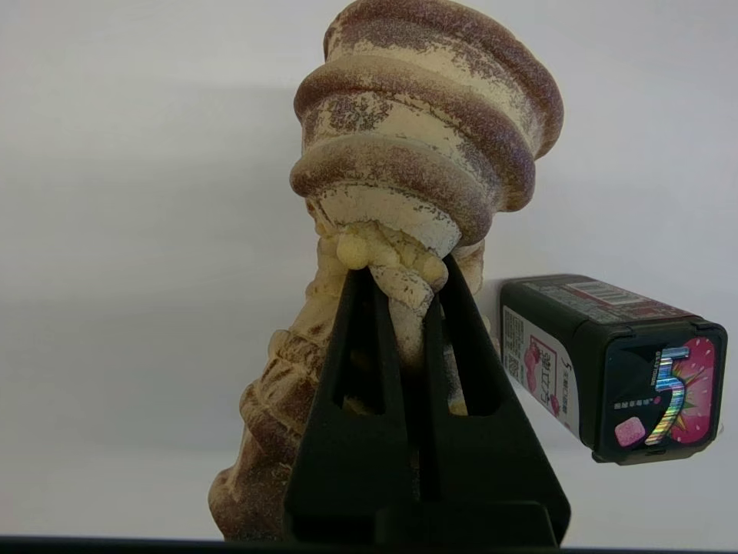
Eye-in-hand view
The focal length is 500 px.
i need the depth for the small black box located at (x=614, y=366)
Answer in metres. Approx. 0.163m.
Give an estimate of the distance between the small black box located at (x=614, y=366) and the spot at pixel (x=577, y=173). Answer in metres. Approx. 0.128m.
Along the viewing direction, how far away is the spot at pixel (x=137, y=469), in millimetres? Approx. 243mm.
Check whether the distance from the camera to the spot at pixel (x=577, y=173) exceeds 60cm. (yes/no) No.
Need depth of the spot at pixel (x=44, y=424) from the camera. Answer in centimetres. Approx. 23.2cm.
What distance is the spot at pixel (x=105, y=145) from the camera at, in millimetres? Approx. 218mm.
